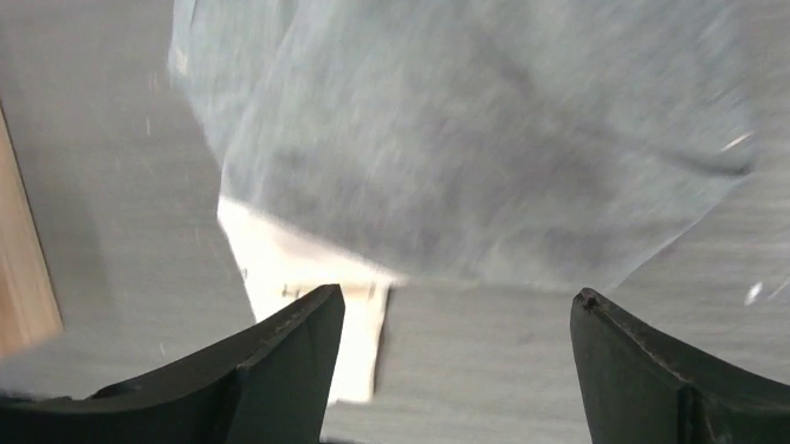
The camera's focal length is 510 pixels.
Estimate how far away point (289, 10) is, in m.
0.214
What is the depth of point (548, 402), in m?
0.234
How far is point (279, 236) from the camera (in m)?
0.249
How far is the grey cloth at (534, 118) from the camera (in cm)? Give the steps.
Actual size ≈ 23.5 cm
Edge pixels: (199, 118), (749, 118)
Size in pixels = 749 − 199 = 550 px
Distance from the camera = focal length × actual size ÷ size in pixels = 510 × 23.5 ÷ 550 = 21.8 cm
